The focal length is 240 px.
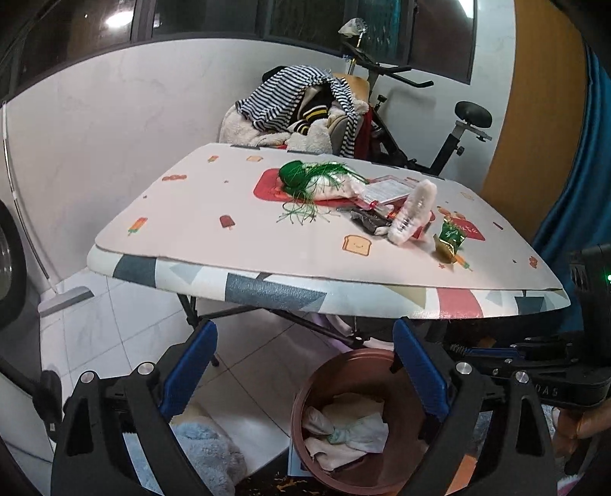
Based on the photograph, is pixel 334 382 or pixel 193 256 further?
pixel 334 382

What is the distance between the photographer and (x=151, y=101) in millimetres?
731

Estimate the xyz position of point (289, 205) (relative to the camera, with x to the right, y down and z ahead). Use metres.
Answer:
(-0.028, -0.074, 0.412)

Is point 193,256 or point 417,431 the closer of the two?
point 193,256

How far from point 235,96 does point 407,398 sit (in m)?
1.40

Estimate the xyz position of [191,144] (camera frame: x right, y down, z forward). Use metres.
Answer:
(-0.571, -0.527, 1.007)

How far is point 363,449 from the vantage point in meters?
0.37

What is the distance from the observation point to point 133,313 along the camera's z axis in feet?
2.34

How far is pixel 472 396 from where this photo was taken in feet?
0.17

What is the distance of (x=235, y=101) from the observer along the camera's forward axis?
3.387ft

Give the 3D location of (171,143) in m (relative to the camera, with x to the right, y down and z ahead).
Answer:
(-0.644, -0.513, 0.928)

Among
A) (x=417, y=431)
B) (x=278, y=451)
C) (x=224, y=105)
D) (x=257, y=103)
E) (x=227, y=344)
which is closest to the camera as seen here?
(x=417, y=431)

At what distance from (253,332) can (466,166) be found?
1.42 metres

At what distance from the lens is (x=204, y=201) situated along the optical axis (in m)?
0.40

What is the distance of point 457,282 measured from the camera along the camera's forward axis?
296mm

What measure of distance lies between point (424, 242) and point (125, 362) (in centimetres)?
92.4

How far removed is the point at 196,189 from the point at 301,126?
0.63 m

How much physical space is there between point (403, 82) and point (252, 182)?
1.40 m

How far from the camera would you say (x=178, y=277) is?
0.869 ft

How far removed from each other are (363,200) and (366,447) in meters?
0.53

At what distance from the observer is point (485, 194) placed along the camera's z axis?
0.68 meters

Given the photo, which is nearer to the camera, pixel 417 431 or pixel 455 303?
pixel 455 303

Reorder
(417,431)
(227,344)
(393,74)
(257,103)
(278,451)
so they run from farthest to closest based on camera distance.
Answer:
(393,74), (257,103), (227,344), (278,451), (417,431)
